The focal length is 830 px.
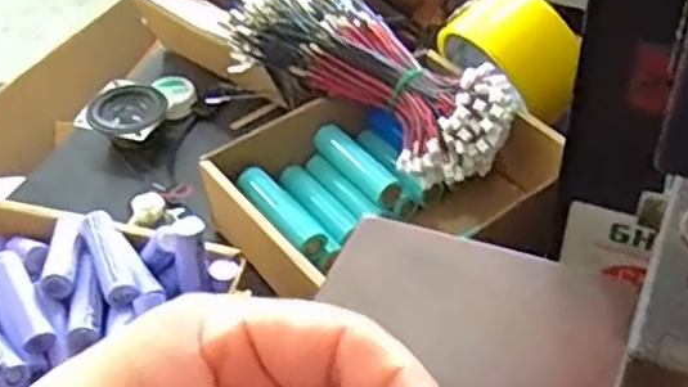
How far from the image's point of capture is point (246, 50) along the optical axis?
0.501 metres

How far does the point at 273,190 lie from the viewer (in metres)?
0.503

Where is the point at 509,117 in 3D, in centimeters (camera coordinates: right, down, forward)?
(8.9, -4.1, 44.2)

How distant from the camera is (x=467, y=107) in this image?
17.25 inches

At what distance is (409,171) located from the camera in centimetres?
44.3

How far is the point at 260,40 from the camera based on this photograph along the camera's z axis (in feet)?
1.634

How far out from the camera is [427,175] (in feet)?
1.463

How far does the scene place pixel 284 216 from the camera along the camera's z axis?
509 mm

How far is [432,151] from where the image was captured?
442 millimetres

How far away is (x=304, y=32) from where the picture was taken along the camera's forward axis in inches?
19.59

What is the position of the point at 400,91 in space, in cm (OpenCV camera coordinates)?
(3.3, -5.9, 48.6)

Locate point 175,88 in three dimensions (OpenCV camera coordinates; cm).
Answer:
(-11.3, -7.1, 57.3)
